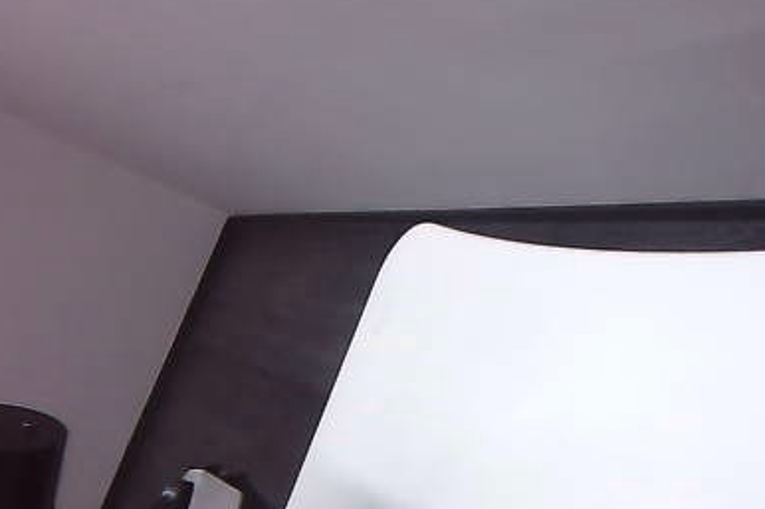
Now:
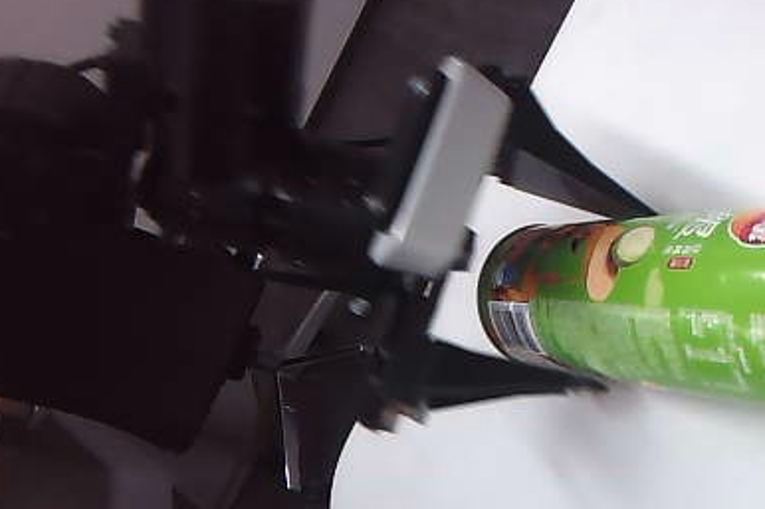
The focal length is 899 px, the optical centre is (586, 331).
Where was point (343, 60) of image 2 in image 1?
[165, 374]
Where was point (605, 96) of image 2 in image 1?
[390, 403]
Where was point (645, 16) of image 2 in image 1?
[414, 336]
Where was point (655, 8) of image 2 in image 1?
[421, 329]
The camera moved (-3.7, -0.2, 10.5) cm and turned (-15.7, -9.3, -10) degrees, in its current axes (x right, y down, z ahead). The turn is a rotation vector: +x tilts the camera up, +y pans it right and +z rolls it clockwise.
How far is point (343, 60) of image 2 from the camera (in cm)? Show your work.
In image 1: (165, 374)
Lens distortion: small
Without the rotation = (165, 374) rotated by (15.7, 9.3, 10) degrees = (341, 69)
Parallax in y = 69 - 60 = 9 px, too small to triangulate
Depth by eye ~ 335.2 cm
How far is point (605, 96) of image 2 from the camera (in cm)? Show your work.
In image 1: (390, 403)
Lens distortion: small
Without the rotation = (390, 403) rotated by (15.7, 9.3, 10) degrees = (549, 133)
Parallax in x = 549 - 605 = -56 px
Pixels from centre = 549 - 586 = -37 px
Depth = (focal length * move right - pixels from centre * move ahead) / parallax = (899 * (-3.7) - (-37) * 10.5) / (-56) = (-3326.3 - (-388.5)) / (-56) = -2937.8 / (-56) = 52.5 cm
